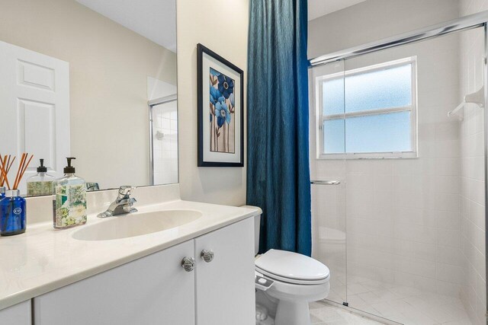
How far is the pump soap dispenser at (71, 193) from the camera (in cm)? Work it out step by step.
Edges: (69, 157), (69, 228)
Actual size ~ 21.8 cm
Apparent size = 228 - 157 = 71 px
Focal length ~ 230 px
Depth = focal length * actual size / apparent size = 230 * 21.8 / 71 = 70.6 cm
